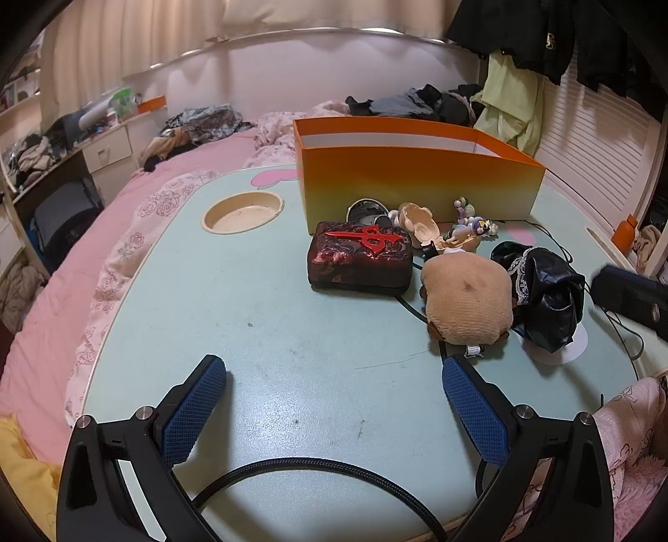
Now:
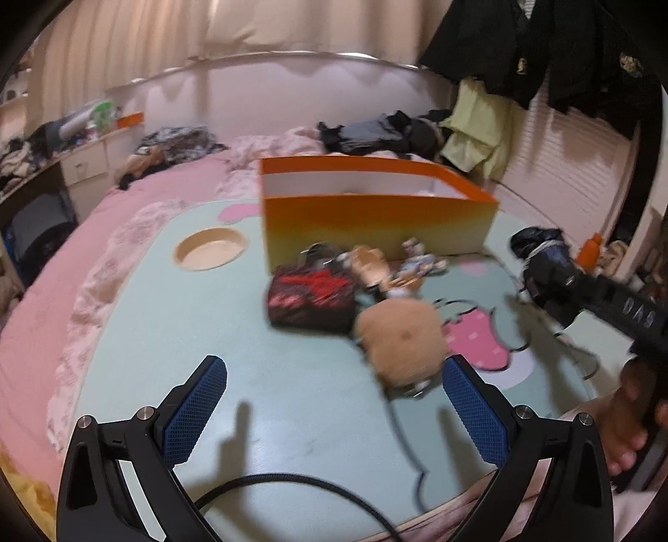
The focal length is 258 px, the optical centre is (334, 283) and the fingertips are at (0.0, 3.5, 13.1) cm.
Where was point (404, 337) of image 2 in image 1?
[470, 295]
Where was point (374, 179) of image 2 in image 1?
[414, 141]
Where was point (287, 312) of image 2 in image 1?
[334, 270]
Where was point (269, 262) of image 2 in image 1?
[308, 224]
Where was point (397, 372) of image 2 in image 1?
[460, 334]
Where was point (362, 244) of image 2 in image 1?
[410, 202]
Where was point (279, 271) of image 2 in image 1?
[321, 227]
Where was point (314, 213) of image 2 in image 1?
[360, 164]
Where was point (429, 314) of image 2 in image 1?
[495, 272]
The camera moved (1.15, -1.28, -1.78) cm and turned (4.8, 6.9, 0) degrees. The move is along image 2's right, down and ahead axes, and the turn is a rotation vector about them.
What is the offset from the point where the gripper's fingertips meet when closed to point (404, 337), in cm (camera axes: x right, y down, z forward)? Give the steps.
Same point in image 1: (470, 295)
Lens distortion: too large to triangulate
Estimated depth ≈ 13.2 cm
Right of the camera ≈ 3.8 cm
Down from the camera ≈ 2.8 cm
Offset = (right, down, depth) - fingertips = (3.8, 2.8, 13.2) - (0.0, 3.5, 13.1) = (3.8, -0.7, 0.1) cm
Would the fingertips close on that exact spot? maybe
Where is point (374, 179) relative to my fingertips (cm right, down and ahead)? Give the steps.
Same point in image 1: (414, 141)
Lens distortion: too large to triangulate
Estimated depth ≈ 30.3 cm
Right of the camera ≈ 5.1 cm
Down from the camera ≈ -13.2 cm
Offset = (right, down, depth) - fingertips = (5.1, -13.2, 30.3) - (0.0, 3.5, 13.1) = (5.1, -16.7, 17.2) cm
Would the fingertips close on that exact spot? no
